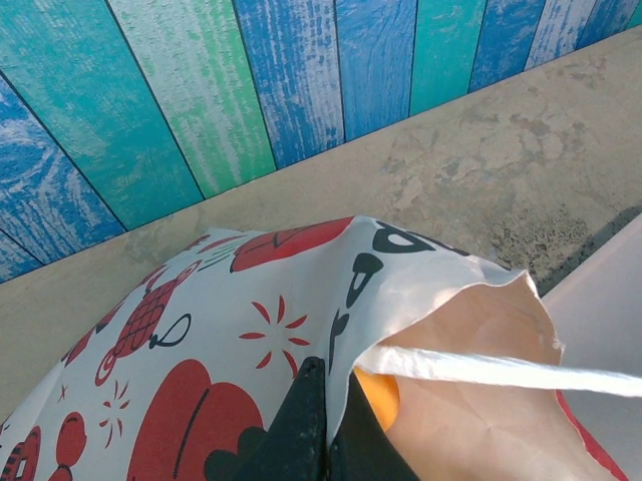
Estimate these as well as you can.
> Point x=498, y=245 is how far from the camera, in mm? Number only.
378
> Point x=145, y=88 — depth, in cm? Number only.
35.2
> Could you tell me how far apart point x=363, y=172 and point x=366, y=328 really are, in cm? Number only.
37.7
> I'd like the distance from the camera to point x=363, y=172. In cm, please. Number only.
44.8
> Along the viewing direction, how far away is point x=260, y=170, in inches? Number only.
18.6
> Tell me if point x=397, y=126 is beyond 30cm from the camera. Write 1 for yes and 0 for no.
1
